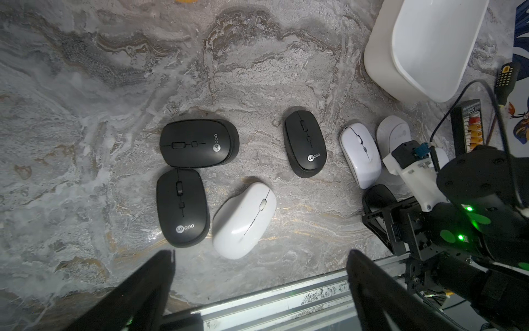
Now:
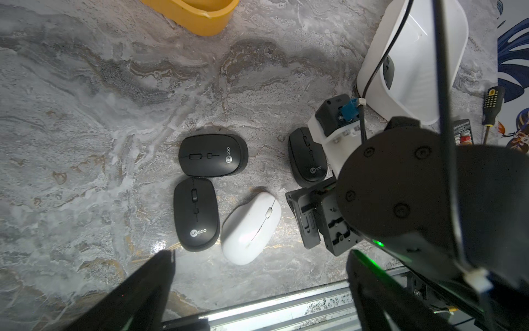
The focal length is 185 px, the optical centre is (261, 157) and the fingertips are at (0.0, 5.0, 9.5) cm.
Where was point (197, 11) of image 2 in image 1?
out of view
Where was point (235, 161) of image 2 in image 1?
[225, 150]
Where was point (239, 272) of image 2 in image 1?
[232, 265]
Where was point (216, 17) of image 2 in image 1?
out of view
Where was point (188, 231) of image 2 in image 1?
[174, 227]
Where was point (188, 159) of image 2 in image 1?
[171, 148]
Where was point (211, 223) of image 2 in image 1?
[199, 218]
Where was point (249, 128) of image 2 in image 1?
[240, 112]
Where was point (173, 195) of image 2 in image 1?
[156, 188]
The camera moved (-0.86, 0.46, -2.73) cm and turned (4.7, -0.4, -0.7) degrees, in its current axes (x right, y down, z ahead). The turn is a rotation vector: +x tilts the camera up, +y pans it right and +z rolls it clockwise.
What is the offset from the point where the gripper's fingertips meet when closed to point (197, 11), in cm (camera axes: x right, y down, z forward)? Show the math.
In image 1: out of view, so can't triangulate
Estimated depth ≈ 21.6 cm
Right of the camera ≈ -7.4 cm
Down from the camera ≈ -16.0 cm
Offset = (right, down, depth) - fingertips = (-7.4, -16.0, 21.6) - (0.0, 5.0, 9.5) = (-7.4, -21.0, 12.1) cm
Between the fingers? no
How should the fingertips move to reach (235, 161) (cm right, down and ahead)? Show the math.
In image 1: (225, 150)
Lens distortion: small
Corrected for the turn = (225, 150) rotated by (-4.7, 0.4, 0.7) degrees = (226, 165)
Parallax in x = 226 - 235 = -9 px, too small to triangulate
Estimated depth ≈ 26.2 cm
Right of the camera = (x - centre x) · depth / focal length = (235 - 261) · 26.2 / 185 = -3.7 cm
Down from the camera = (y - centre y) · depth / focal length = (161 - 157) · 26.2 / 185 = 0.6 cm
Offset = (right, down, depth) - fingertips = (-3.7, 0.6, 26.2) - (0.0, 5.0, 9.5) = (-3.7, -4.4, 16.7) cm
Between the fingers? no
